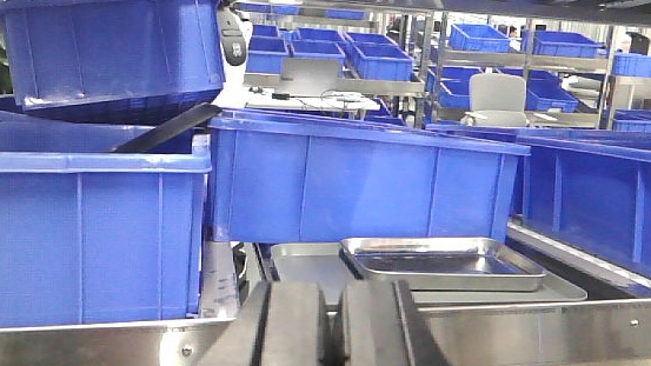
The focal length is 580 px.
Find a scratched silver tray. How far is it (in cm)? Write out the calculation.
Position in the image: (433, 264)
Edges: (346, 262), (538, 265)
Apparent span = √((538 - 346)² + (265 - 262)²) = 192 px
True span ≈ 24.7 cm
Depth = focal length · true span / apparent span = 580 · 24.7 / 192 = 74.6 cm
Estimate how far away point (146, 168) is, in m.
0.534
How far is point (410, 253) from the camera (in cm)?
82.7
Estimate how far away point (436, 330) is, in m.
0.571
